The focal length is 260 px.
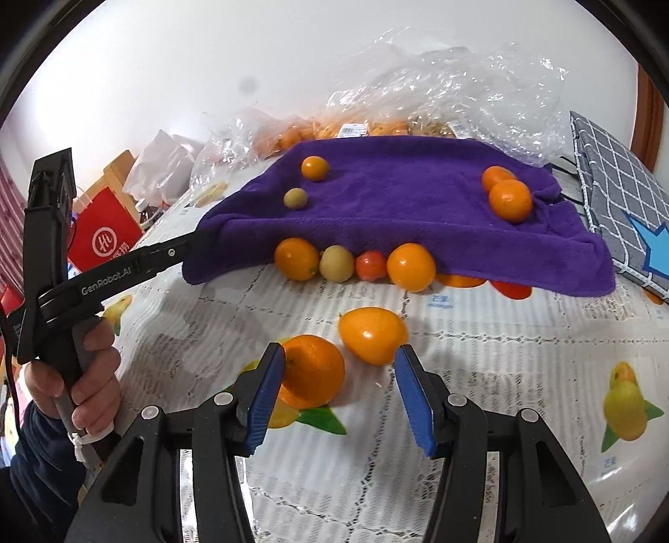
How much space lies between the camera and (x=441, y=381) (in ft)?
0.283

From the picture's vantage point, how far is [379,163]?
31.5 cm

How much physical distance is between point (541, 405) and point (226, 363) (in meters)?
0.203

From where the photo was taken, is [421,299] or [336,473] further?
[421,299]

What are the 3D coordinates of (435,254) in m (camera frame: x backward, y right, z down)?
(-0.172, 0.067, -0.021)

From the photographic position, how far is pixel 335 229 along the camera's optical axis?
0.184 meters

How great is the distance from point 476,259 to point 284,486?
18.7cm

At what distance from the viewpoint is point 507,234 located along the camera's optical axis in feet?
0.479

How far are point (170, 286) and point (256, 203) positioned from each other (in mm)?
126

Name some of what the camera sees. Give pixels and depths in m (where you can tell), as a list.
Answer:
- red bag (105, 234)
- orange-yellow fruit (372, 338): 0.131 m
- large orange (312, 370): 0.122 m
- purple towel (410, 209): 0.232 m
- red tomato (371, 264): 0.176 m
- grey checked pouch (623, 201)

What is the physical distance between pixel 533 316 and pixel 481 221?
0.102 m

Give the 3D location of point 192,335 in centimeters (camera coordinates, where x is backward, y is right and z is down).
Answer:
(-18.2, -11.9, 4.2)

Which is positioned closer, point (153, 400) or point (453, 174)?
point (153, 400)

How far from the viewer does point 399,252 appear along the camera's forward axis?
6.47 inches

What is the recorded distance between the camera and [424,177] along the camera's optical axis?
0.893 ft

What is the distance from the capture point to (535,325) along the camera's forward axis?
13.6 centimetres

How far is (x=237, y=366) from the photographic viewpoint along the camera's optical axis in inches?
6.17

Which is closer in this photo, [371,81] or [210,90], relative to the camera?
[371,81]
